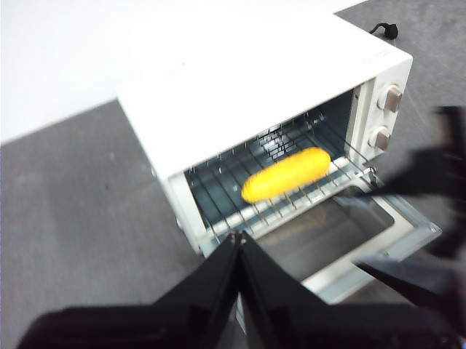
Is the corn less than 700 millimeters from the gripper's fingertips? yes
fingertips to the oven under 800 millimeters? yes
